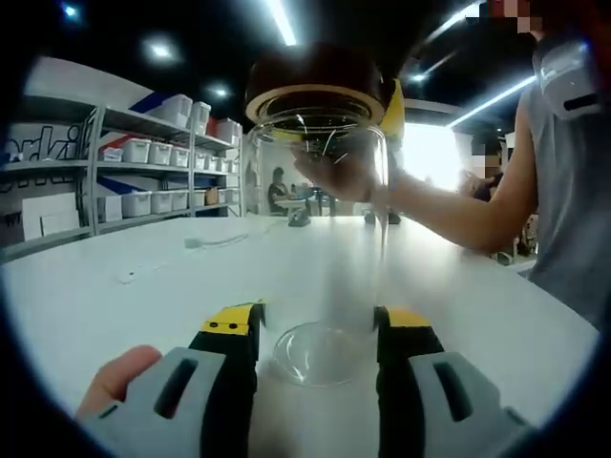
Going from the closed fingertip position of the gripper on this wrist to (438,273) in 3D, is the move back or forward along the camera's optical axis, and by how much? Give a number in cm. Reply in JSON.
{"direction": "forward", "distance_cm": 11.7}

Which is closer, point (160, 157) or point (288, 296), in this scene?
point (288, 296)

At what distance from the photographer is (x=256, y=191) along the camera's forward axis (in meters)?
0.092

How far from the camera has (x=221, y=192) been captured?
3034 millimetres

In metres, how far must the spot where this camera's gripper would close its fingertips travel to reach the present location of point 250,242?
0.362

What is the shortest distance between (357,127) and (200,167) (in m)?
2.959

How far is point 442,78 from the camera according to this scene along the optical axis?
2339 mm

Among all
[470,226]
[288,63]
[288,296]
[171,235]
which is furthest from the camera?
[171,235]

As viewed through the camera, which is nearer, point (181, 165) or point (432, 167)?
point (181, 165)

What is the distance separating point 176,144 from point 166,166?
0.855 metres

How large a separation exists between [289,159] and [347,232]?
0.041 metres

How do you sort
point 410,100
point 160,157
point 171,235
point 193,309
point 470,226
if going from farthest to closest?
1. point 410,100
2. point 160,157
3. point 171,235
4. point 470,226
5. point 193,309

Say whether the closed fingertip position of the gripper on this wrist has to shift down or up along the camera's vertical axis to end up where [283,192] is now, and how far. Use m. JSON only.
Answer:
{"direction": "up", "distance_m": 0.065}

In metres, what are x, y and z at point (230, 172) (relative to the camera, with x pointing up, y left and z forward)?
(0.912, 1.422, 3.262)

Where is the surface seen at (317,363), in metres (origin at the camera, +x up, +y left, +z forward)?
(-0.084, -0.003, 0.101)

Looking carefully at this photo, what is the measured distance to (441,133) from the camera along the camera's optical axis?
383.4 cm

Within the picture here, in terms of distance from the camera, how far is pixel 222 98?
3.057m

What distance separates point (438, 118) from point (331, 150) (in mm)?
5257

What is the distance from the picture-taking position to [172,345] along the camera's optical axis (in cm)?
11.0

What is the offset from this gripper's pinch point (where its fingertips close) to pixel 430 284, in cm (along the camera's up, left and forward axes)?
(-2.5, -15.0, 8.9)

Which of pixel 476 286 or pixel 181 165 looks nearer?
pixel 476 286

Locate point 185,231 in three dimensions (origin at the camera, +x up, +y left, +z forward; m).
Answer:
(-0.025, 0.445, 0.614)

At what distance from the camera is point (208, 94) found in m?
2.786

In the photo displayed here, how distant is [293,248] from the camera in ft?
0.300

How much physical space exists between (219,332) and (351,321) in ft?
0.220

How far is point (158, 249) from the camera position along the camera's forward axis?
0.375 m

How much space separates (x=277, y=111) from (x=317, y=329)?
0.109m
